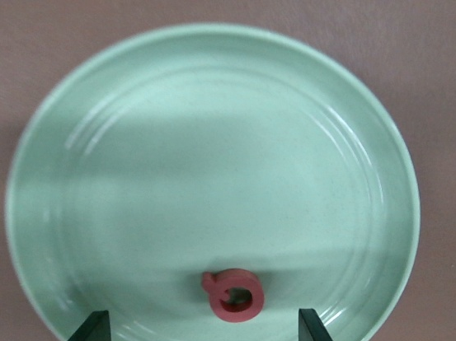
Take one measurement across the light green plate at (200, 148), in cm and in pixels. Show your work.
Actual size: about 19.1 cm
Edge pixels: (7, 210), (418, 210)
Apparent size = 418 - 7 = 411 px
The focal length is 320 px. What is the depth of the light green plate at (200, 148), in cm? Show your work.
Distance = focal length * actual size / apparent size = 320 * 19.1 / 411 = 14.9 cm
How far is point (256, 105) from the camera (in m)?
0.153
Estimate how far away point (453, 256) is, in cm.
18.3
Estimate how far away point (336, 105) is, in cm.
14.5
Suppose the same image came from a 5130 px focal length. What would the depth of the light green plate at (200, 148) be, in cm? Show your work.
Distance = focal length * actual size / apparent size = 5130 * 19.1 / 411 = 238.4 cm
